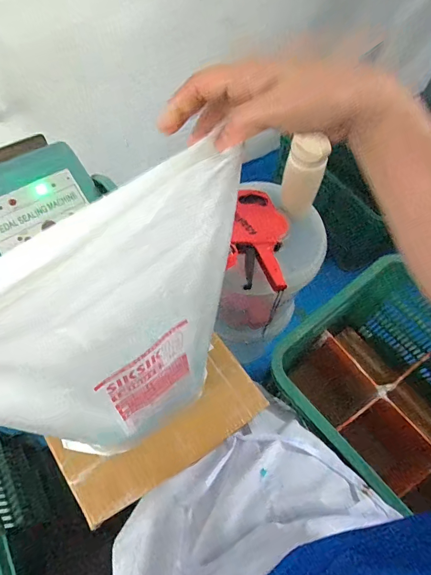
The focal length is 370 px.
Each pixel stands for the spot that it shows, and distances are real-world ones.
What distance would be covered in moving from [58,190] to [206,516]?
469 millimetres

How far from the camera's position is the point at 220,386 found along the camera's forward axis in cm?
55.4

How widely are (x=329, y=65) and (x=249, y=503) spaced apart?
127.8cm

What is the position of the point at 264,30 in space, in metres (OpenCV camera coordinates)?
(0.143, -0.749, 1.080)

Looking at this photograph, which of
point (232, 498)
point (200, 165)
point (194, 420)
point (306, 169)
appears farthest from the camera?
point (306, 169)

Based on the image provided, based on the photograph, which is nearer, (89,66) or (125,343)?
(125,343)

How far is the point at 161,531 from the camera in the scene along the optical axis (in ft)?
1.53

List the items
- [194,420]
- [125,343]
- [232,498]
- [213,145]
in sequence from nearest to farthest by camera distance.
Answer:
[213,145]
[125,343]
[232,498]
[194,420]

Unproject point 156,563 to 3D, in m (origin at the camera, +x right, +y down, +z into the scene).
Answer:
(-0.069, 0.324, 0.434)

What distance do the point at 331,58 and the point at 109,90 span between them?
2.409 feet

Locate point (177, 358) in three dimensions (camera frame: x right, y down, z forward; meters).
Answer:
(-0.037, 0.069, 0.360)

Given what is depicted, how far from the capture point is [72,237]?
0.20 metres

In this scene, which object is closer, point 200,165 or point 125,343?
point 200,165

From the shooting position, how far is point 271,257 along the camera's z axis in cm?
69.2

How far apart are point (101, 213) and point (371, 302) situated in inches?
30.16

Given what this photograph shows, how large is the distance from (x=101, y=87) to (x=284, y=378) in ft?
2.99

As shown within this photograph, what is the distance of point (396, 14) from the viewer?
3.880 ft

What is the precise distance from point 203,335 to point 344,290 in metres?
0.43

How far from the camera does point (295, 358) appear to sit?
78.9 centimetres

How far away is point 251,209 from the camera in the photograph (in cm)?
71.1

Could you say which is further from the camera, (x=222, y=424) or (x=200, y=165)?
(x=222, y=424)

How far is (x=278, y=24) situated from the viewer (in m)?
1.08

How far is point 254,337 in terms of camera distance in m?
0.83
